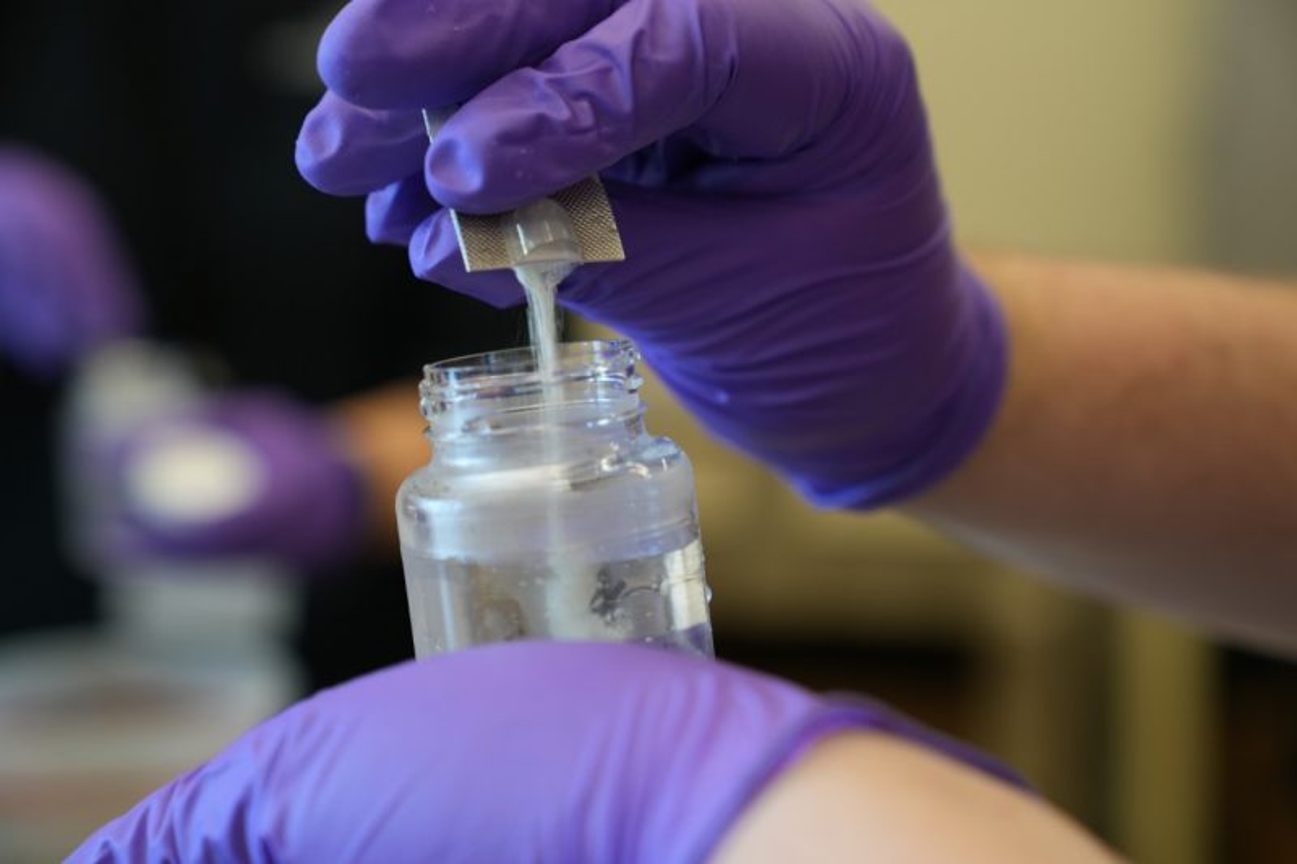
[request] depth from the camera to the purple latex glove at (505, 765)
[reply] ~34.8 cm
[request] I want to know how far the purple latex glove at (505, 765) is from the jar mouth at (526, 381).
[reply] ~7.9 cm
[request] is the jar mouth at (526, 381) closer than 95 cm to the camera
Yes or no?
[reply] yes
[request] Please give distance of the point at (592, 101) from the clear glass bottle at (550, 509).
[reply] ~7.6 cm
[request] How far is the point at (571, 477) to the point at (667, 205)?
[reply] ~7.7 cm
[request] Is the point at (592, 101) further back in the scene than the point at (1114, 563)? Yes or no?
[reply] no
